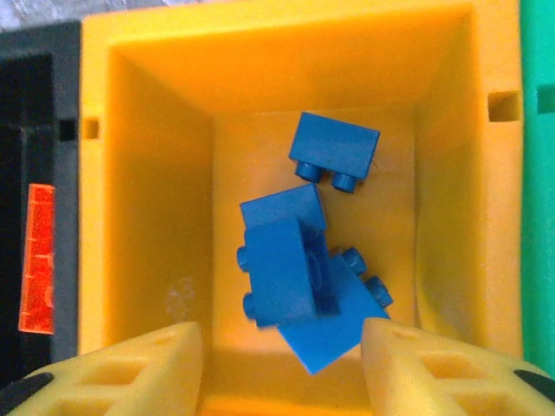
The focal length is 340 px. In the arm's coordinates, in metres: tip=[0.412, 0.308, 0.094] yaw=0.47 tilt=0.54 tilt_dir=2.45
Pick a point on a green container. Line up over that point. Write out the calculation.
Green container: at (542, 175)
Where the gripper would land: (295, 318)
Gap right in the image: about 0.062 m
Gap up in the image: about 0.041 m
Image right, in the arm's axes = (cos(yaw), sin(yaw)) = (cos(0.47), sin(0.47)) = (0.892, 0.453)
Image up, in the arm's axes = (-sin(yaw), cos(yaw)) = (-0.453, 0.892)
Move = gap right * image right + gap up * image up = 0.062 * (0.892, 0.453) + 0.041 * (-0.453, 0.892) = (0.037, 0.065) m
Target = tip + move = (0.412, 0.308) + (0.037, 0.065) = (0.449, 0.373) m
Length of the move = sqrt(0.037^2 + 0.065^2) = 0.075 m
Lined up before the move (within 0.02 m)? 0.075 >= 0.02, so no
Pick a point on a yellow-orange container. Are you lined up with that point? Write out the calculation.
Yellow-orange container: at (197, 91)
Where the gripper would land: (295, 318)
Gap right in the image: about -0.039 m
Gap up in the image: about 0.084 m
Image right, in the arm's axes = (cos(yaw), sin(yaw)) = (cos(0.47), sin(0.47)) = (0.892, 0.453)
Image up, in the arm's axes = (-sin(yaw), cos(yaw)) = (-0.453, 0.892)
Move = gap right * image right + gap up * image up = -0.039 * (0.892, 0.453) + 0.084 * (-0.453, 0.892) = (-0.073, 0.057) m
Target = tip + move = (0.412, 0.308) + (-0.073, 0.057) = (0.339, 0.365) m
Length of the move = sqrt((-0.073)^2 + 0.057^2) = 0.093 m
Lined up (within 0.02 m)? 0.093 >= 0.02, so no
